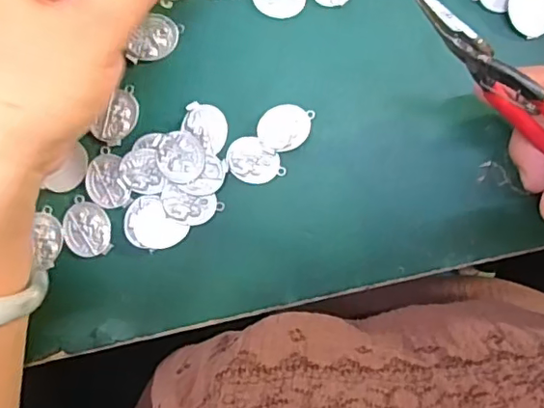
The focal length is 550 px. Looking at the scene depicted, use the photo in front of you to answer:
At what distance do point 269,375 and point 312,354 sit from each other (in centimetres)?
1.9

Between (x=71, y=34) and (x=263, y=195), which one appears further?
(x=263, y=195)

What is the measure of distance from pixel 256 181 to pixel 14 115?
114 millimetres

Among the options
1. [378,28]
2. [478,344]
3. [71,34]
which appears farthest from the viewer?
[378,28]

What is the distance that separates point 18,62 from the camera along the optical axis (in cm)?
17.6

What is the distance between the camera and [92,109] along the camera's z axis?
7.72 inches

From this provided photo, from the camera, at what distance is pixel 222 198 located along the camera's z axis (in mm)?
266

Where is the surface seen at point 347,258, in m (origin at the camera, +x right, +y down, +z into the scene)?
(0.037, 0.026, 0.264)

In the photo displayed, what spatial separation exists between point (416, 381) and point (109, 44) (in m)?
0.153

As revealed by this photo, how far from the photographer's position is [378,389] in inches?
7.18

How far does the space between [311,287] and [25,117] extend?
14.5 cm

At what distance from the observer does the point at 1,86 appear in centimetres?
17.7

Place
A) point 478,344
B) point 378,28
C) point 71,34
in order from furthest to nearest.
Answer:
point 378,28, point 478,344, point 71,34

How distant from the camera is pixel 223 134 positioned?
0.870ft

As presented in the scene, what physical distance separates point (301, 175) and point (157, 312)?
9.4 cm

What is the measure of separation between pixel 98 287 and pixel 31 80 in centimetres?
11.9

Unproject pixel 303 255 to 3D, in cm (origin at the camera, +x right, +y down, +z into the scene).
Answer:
(1.6, 2.4, 26.6)

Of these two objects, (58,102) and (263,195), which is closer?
(58,102)

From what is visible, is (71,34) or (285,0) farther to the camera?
(285,0)

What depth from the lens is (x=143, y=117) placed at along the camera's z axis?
26.7cm

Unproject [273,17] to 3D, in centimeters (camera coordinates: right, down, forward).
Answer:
(0.1, -9.0, 26.4)

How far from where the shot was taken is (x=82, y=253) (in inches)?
10.55

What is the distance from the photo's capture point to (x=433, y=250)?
0.262 metres
